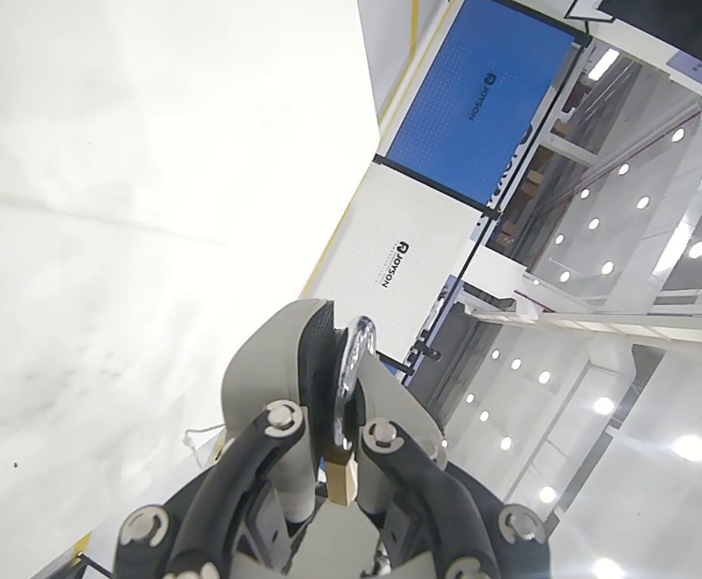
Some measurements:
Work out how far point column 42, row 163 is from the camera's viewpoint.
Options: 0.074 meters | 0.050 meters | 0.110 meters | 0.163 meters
0.163 meters
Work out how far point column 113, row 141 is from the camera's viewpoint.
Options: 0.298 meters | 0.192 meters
0.192 meters
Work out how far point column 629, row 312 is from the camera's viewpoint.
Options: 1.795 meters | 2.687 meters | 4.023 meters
4.023 meters
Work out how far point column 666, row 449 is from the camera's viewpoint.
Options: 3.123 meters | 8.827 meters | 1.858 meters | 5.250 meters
3.123 meters
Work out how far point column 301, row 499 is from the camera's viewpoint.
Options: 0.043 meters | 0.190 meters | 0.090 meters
0.090 meters
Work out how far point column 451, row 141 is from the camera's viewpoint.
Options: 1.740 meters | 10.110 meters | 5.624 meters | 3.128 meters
3.128 meters
